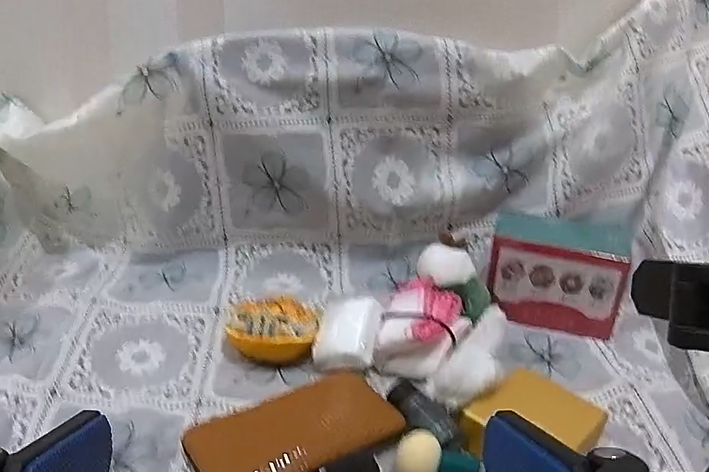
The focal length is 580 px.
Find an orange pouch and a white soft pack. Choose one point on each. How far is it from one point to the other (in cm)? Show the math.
Orange pouch: at (272, 325), depth: about 47.1 cm
White soft pack: at (349, 329), depth: about 47.1 cm
Difference in the image plane: about 6.3 cm
Depth difference = 47.1 - 47.1 = 0.0 cm
Straight-line distance = sqrt(difference in the image plane^2 + depth difference^2) = sqrt(6.3^2 + 0.0^2) = 6.3 cm
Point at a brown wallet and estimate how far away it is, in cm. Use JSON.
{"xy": [295, 443], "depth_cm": 38.4}
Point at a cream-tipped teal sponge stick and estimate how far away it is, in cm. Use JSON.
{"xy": [438, 463], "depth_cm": 36.1}
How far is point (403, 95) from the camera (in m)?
0.55
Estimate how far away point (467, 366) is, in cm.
41.3
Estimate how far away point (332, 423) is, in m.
0.40
